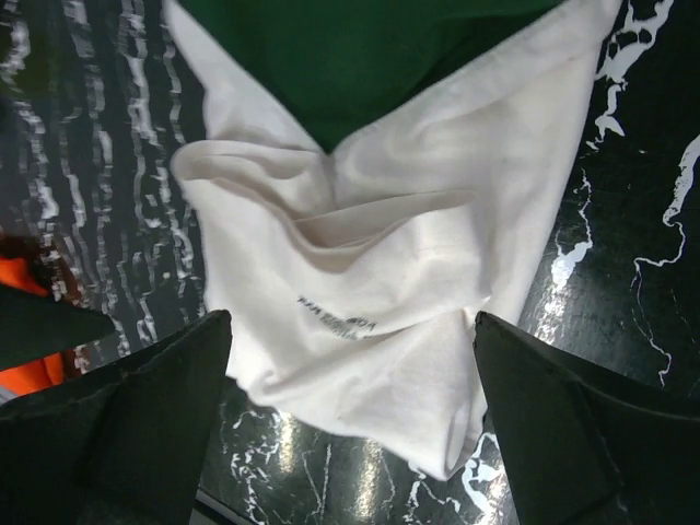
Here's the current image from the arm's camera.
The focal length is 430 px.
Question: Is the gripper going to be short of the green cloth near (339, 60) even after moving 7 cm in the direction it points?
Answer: yes

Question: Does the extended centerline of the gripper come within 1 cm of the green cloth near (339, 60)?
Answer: no

